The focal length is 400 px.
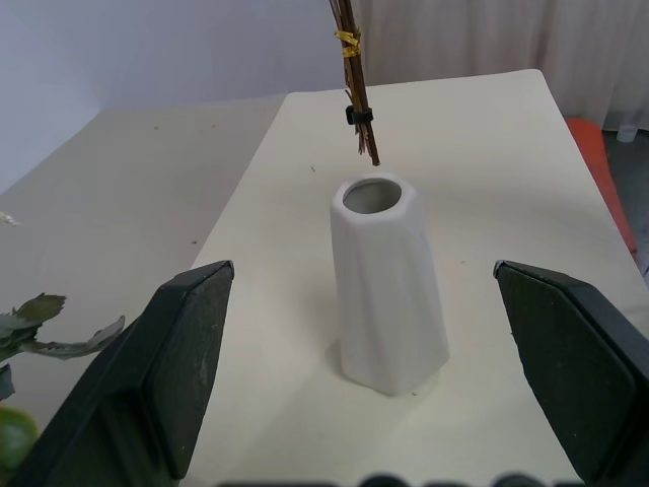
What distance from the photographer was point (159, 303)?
0.238 feet

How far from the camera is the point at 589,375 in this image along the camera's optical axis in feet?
0.224

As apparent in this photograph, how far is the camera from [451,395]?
27.4cm

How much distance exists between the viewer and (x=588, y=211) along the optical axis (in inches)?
14.64

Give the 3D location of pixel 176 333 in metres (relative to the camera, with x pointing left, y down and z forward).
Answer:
(0.025, 0.015, 0.067)

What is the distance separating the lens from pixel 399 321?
0.762ft

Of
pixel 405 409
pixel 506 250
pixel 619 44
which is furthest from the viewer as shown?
pixel 619 44

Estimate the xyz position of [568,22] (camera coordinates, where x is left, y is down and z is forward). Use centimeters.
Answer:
(-75.7, -69.3, 123.3)

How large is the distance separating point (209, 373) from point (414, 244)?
0.483 ft

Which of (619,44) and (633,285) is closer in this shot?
(633,285)

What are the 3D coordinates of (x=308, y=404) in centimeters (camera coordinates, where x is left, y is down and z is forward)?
(1.2, 11.6, 28.9)

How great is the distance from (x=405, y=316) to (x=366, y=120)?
0.111 metres

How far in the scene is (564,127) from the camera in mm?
480

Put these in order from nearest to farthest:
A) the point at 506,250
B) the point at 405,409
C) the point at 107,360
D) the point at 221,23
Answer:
the point at 107,360 → the point at 405,409 → the point at 506,250 → the point at 221,23

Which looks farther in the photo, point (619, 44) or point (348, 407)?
point (619, 44)

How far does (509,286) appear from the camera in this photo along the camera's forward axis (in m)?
0.098

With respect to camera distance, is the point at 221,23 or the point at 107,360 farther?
the point at 221,23

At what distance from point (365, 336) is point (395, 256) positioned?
2.43 inches

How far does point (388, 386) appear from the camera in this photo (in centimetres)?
26.5

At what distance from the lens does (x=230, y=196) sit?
19.82 inches

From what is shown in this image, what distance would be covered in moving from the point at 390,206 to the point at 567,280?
0.446ft

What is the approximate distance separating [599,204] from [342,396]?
301 millimetres

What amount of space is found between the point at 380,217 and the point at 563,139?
0.384 meters
